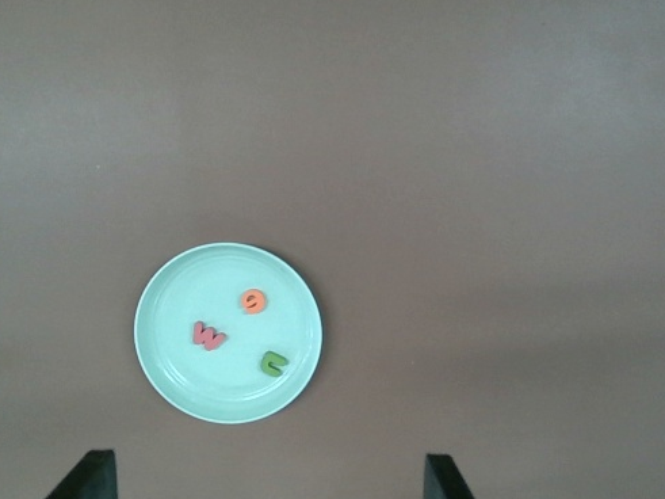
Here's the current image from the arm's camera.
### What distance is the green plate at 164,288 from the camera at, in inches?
21.7 in

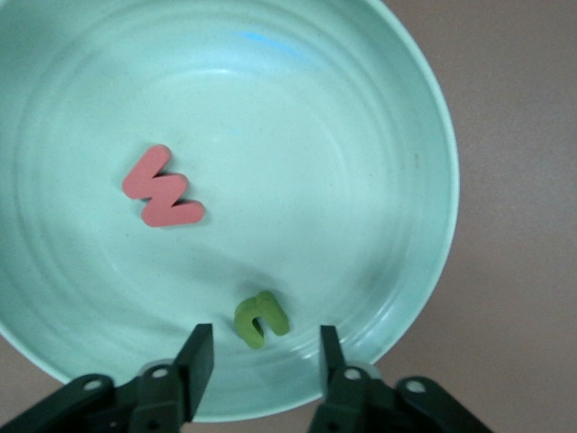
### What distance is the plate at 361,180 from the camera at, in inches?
6.2 in

